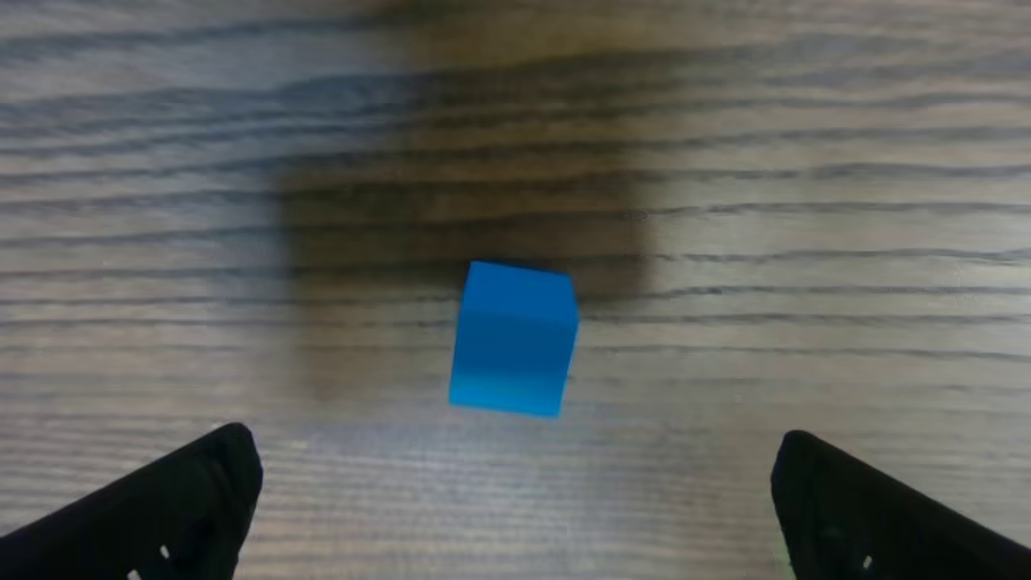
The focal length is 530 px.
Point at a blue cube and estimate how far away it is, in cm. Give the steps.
Position in the image: (514, 340)
Opposite edges: (457, 331), (573, 348)
Apparent size = √((573 − 457)² + (348 − 331)²) = 117 px
True size ≈ 2.5 cm
Depth = focal length × true size ÷ apparent size = 530 × 2.5 ÷ 117 = 11.3 cm
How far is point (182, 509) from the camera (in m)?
0.08
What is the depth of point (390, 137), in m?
0.12
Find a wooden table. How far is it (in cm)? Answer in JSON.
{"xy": [838, 192], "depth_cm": 12.5}
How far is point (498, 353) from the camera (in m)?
0.11
